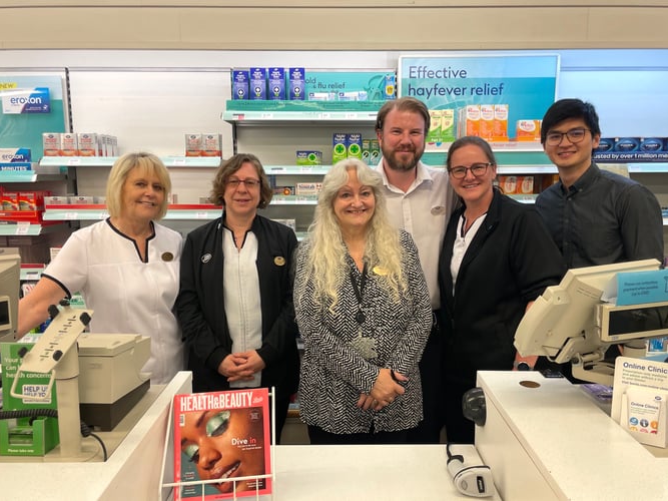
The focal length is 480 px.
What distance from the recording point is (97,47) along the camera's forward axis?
3.19 m

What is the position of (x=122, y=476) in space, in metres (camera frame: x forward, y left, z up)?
(1.07, 0.47, -0.50)

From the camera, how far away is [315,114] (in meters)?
3.18

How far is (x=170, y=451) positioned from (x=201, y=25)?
279 centimetres

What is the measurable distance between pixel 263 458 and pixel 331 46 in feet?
9.02

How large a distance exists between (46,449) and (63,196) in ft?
9.54

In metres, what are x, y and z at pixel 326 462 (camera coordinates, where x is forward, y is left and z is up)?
(1.55, 0.02, -0.69)

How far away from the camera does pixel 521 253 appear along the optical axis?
83.4 inches

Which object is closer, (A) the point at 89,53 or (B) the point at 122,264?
(B) the point at 122,264

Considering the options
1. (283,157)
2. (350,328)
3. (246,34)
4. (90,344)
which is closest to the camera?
(90,344)

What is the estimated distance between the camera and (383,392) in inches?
73.8

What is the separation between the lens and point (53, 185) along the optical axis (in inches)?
150

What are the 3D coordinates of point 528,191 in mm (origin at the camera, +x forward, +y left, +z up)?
(3424, -1403, 423)

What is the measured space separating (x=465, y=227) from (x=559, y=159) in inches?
21.7

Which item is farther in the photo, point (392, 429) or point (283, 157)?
point (283, 157)

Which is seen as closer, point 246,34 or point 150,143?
point 246,34

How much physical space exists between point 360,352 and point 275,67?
2.36m

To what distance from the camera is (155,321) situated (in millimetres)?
2179

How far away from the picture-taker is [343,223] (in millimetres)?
2080

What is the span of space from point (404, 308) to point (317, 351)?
0.40m

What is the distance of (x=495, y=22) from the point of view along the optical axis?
3.20 meters

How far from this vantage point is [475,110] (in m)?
3.31

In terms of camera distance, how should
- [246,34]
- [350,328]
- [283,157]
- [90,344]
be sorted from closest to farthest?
[90,344], [350,328], [246,34], [283,157]
